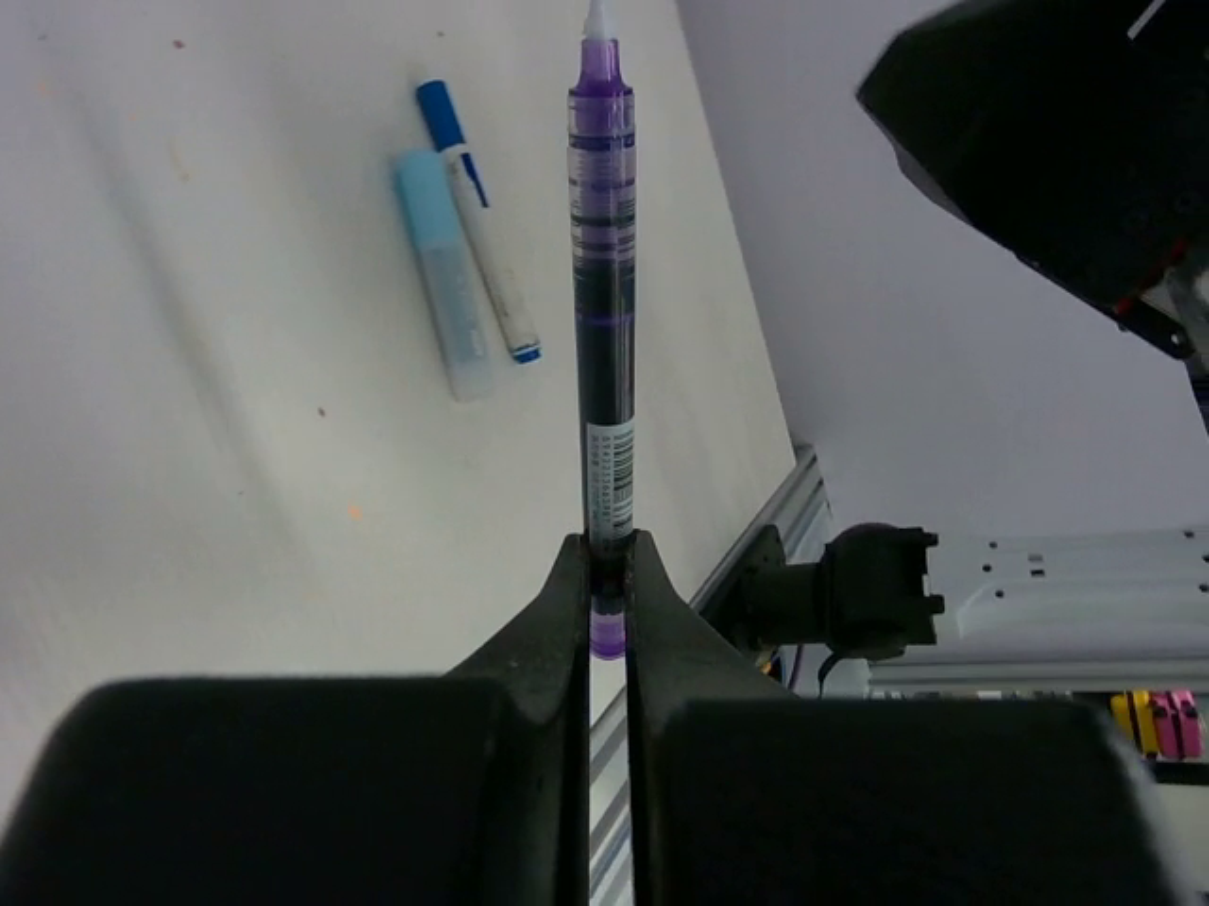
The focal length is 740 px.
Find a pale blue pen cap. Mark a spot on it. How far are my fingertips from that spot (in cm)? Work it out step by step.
Where the fingertips would meet: at (607, 548), depth ≈ 14.9 cm
Pale blue pen cap: at (422, 184), depth ≈ 33.8 cm
Forward = object depth − fingertip depth = 33.8 − 14.9 = 18.9 cm
Right of the fingertips ≈ -8.7 cm
Down from the fingertips ≈ -14.4 cm
Distance = √(forward² + right² + down²) = √(18.9² + (-8.7)² + (-14.4)²) = 25.3 cm
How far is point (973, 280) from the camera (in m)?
0.727
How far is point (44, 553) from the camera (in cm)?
20.1
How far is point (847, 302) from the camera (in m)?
0.786
